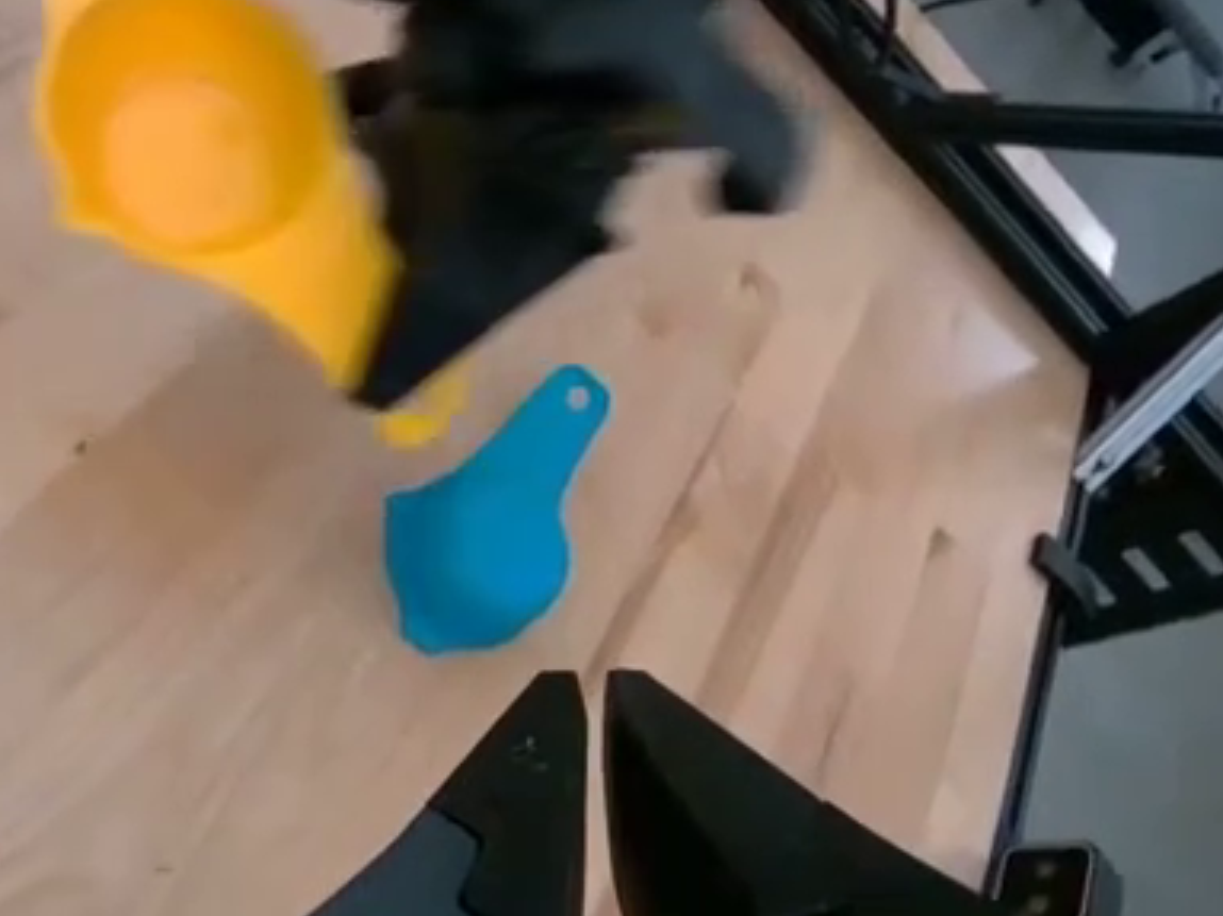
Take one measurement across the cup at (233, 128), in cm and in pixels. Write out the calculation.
Physical size ≈ 6.6 cm
Edge pixels: (153, 262), (293, 30)
Size in pixels = √((293 − 153)² + (262 − 30)²) = 271 px
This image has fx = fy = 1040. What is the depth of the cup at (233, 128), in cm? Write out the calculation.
Distance from the camera = focal length × physical size ÷ size in pixels = 1040 × 6.6 ÷ 271 = 25.3 cm
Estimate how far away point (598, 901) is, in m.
0.373
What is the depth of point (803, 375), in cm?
54.5
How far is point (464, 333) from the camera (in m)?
0.272
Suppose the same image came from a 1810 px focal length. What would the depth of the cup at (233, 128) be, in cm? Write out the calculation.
Distance from the camera = focal length × physical size ÷ size in pixels = 1810 × 6.6 ÷ 271 = 44.1 cm
